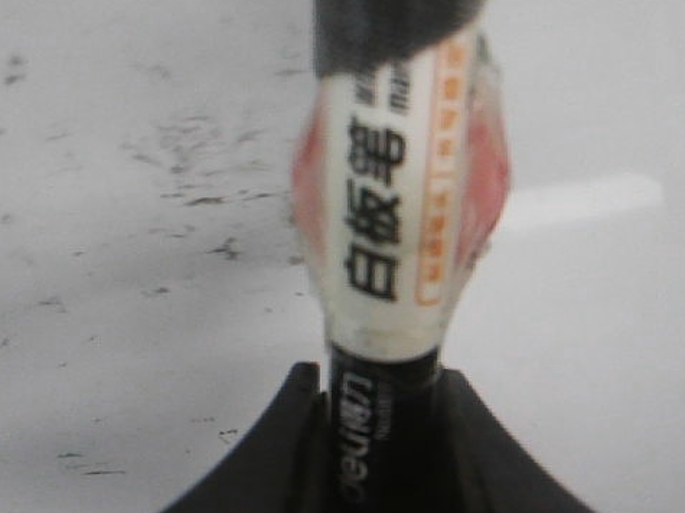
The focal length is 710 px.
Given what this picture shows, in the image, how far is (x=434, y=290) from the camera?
8.7cm

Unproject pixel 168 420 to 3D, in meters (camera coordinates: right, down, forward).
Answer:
(-0.052, 0.049, 0.216)

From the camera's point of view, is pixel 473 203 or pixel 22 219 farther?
pixel 22 219

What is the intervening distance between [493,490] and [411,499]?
0.03 m

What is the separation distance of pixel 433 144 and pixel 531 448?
18.9 centimetres

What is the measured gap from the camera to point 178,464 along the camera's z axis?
8.96 inches

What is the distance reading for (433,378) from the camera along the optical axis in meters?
0.10

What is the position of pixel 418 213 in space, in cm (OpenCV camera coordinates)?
(0.9, -0.5, 8.1)

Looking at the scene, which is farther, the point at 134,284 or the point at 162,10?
the point at 134,284

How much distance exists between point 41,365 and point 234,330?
0.173 feet

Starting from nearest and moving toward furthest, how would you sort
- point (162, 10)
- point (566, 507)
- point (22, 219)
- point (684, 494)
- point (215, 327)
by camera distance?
1. point (566, 507)
2. point (162, 10)
3. point (22, 219)
4. point (215, 327)
5. point (684, 494)

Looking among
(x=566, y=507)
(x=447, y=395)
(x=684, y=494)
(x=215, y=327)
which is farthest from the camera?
(x=684, y=494)

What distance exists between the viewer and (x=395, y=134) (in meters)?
0.08

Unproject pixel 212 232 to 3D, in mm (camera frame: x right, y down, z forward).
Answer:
(-33, -6, 181)

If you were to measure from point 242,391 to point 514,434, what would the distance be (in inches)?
3.63

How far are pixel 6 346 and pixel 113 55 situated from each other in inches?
3.44

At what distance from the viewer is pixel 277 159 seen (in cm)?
16.9

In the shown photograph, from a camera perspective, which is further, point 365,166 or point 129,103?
point 129,103

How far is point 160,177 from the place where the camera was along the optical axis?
0.17 m

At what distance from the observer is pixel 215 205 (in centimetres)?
17.6

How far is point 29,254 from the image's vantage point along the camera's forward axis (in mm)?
180

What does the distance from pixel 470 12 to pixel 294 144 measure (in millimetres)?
97

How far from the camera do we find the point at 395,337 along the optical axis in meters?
0.09
